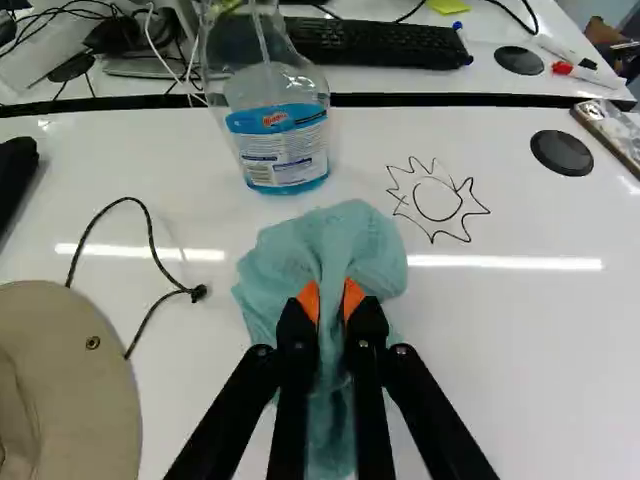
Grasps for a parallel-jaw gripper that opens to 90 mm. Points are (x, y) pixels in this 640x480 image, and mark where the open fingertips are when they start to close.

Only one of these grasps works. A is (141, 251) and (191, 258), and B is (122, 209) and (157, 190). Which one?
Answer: A

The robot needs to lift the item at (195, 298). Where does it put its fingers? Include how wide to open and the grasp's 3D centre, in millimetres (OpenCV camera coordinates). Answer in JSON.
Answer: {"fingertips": [[152, 262], [179, 244]], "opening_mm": 33, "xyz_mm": [-183, 6, 267]}

